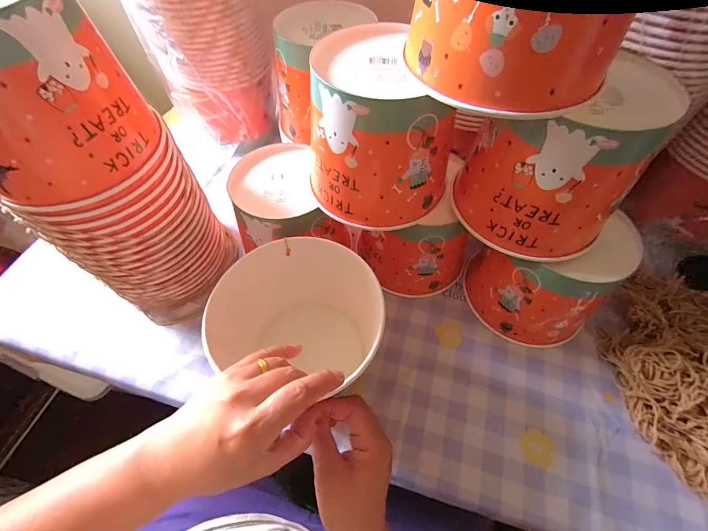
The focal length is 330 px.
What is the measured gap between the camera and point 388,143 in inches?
11.03

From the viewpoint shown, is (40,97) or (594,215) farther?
(594,215)

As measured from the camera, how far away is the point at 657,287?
441mm

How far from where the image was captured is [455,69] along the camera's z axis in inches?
9.01

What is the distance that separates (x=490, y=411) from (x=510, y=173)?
0.27 metres

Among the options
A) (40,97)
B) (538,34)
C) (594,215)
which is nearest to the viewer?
(538,34)

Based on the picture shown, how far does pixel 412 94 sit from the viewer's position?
261mm

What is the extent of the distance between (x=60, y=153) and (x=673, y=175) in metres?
0.68

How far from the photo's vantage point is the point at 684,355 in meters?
0.37

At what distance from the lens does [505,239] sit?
0.33m

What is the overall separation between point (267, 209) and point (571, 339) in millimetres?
408

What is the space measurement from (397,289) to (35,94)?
0.39m

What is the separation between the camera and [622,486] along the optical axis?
0.34 metres

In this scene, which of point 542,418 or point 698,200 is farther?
point 698,200

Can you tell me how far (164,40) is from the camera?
1.474 ft

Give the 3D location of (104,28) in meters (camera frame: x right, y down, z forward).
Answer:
(-0.751, -0.715, 1.001)

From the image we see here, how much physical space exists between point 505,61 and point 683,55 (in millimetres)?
237

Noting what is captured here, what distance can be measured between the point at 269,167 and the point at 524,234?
0.31 metres

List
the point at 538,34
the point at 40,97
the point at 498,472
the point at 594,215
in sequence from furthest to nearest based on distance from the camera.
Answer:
the point at 498,472 > the point at 594,215 > the point at 40,97 > the point at 538,34

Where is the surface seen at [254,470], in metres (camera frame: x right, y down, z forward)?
(-0.069, 0.143, 0.232)

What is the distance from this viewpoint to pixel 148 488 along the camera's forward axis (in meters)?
0.21

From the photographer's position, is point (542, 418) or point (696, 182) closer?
point (542, 418)

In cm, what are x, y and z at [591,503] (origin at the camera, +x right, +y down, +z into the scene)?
(23.9, 24.0, 33.4)
